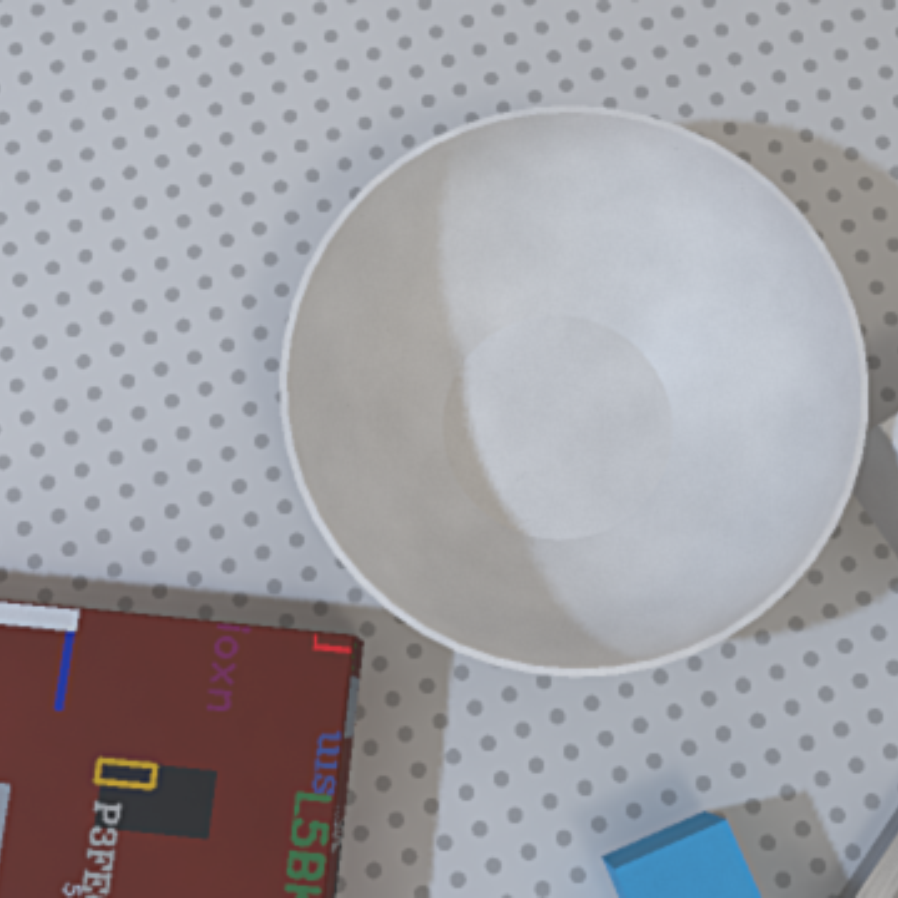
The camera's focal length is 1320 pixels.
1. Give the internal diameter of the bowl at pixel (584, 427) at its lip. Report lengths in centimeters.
Roughly 15 cm
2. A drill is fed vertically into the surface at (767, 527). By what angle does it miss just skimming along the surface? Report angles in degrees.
Roughly 34°
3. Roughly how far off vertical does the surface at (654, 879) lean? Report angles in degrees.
Roughly 90°
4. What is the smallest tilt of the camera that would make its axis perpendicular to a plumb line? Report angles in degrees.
Roughly 79°
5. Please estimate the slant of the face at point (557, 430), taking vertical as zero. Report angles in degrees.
Roughly 90°
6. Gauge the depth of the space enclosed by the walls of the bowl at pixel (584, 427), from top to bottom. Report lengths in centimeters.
Roughly 6 cm
